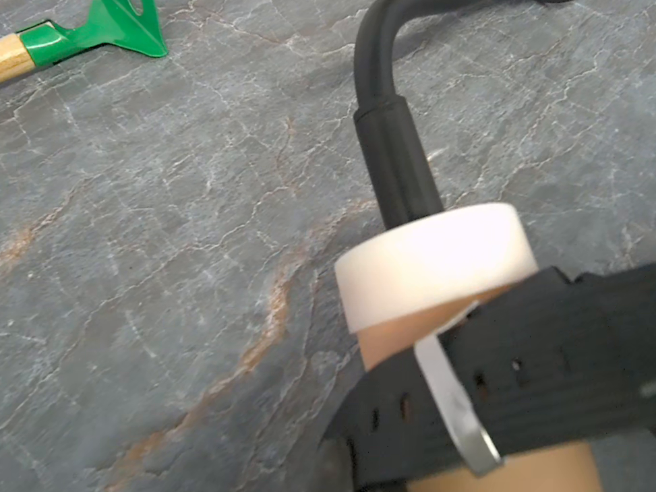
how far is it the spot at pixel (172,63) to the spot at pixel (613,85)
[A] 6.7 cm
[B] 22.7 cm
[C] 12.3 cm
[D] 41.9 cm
B
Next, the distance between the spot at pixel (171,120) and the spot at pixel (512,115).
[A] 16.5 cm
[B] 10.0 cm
A
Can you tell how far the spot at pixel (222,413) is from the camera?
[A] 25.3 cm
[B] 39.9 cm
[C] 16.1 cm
C
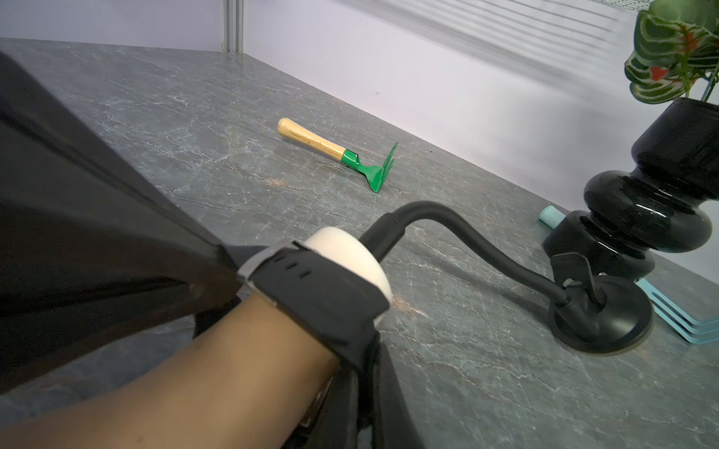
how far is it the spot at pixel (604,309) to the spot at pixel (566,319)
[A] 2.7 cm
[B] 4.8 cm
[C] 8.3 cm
A
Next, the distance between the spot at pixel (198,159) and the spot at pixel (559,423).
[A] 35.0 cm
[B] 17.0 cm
A
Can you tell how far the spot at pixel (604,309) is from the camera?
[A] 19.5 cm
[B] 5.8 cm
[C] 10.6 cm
A
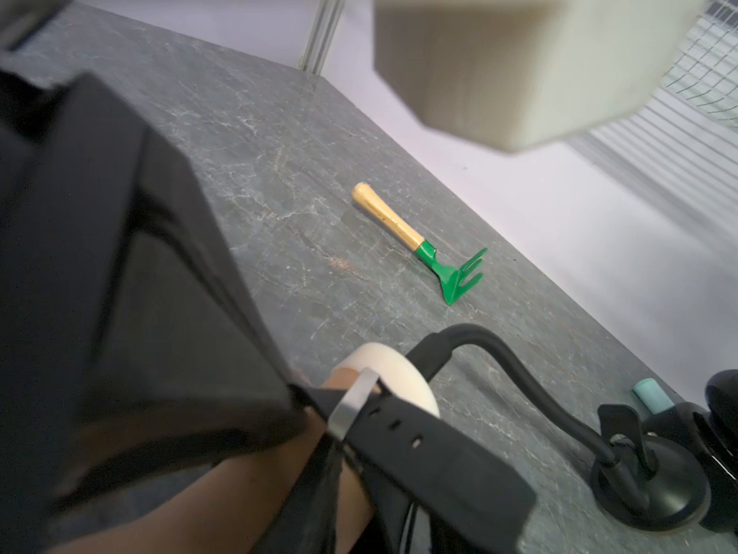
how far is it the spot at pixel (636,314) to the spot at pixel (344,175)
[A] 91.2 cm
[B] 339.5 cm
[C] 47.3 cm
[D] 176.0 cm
C
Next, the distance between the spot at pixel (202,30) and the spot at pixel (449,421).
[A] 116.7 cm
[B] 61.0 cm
B
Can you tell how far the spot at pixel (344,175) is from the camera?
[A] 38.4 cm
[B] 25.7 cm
A
